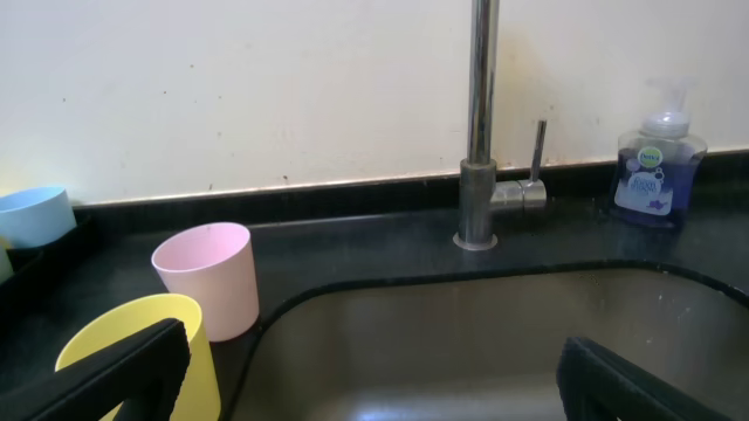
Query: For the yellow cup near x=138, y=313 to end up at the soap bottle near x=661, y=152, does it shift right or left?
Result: Right.
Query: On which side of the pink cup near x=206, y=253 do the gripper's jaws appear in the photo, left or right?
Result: Right.
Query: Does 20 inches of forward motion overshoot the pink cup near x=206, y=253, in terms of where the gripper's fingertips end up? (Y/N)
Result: Y.
